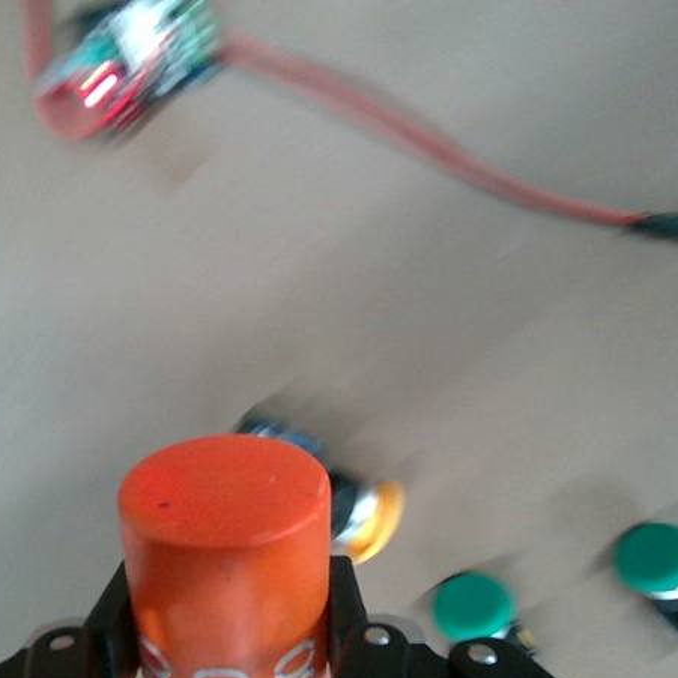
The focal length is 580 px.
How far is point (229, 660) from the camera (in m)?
0.117
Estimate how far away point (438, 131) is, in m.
0.241
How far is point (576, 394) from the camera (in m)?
0.277
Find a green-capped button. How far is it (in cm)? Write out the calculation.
Location: (657, 555)
Endpoints: (659, 523), (659, 593)
Size in the image = 593 - 523 = 70 px
Real size: about 3.5 cm
Depth = focal length * real size / size in the image = 580 * 3.5 / 70 = 29.0 cm
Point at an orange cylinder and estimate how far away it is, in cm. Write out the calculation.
Location: (224, 514)
Endpoints: (128, 578), (328, 578)
Size in the image = 328 - 128 = 200 px
Real size: about 4.3 cm
Depth = focal length * real size / size in the image = 580 * 4.3 / 200 = 12.5 cm
